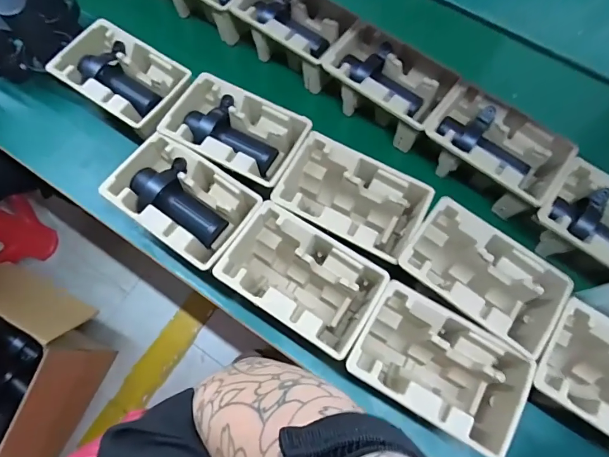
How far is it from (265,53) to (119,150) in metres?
0.359

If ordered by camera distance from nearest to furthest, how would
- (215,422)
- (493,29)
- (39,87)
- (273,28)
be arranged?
(215,422)
(273,28)
(39,87)
(493,29)

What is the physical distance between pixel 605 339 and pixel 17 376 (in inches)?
51.16

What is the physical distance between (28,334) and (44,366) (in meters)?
0.097

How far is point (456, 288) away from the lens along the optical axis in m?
0.551

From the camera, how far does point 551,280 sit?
0.556 meters

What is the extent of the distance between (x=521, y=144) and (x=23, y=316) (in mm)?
1233

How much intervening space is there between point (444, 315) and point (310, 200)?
0.976 feet

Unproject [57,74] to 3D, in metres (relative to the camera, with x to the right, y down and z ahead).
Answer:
(-0.434, -0.271, 0.667)

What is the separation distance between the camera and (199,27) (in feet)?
2.962

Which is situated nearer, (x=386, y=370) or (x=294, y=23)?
(x=386, y=370)

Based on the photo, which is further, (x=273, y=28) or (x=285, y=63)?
(x=285, y=63)

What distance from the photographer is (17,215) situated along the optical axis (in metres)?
1.356

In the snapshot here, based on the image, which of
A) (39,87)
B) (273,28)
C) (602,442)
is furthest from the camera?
(39,87)

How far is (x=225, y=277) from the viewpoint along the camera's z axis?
551mm

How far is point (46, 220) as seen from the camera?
1421mm

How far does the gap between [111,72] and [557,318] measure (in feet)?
2.802

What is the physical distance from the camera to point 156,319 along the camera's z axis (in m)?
1.446

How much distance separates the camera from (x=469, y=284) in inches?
24.52

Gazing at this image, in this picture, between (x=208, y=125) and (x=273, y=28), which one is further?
(x=273, y=28)

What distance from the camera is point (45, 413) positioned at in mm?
959

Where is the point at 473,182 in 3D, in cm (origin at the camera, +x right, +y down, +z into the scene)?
(32.4, -8.8, 72.7)

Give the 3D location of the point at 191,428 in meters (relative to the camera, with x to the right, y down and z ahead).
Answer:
(-0.064, 0.113, 0.214)
